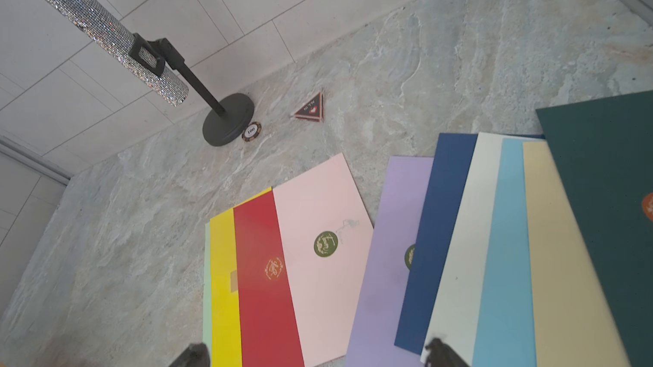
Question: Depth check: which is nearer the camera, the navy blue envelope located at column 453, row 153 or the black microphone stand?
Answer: The navy blue envelope

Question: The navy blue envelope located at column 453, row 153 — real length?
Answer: 8.6 inches

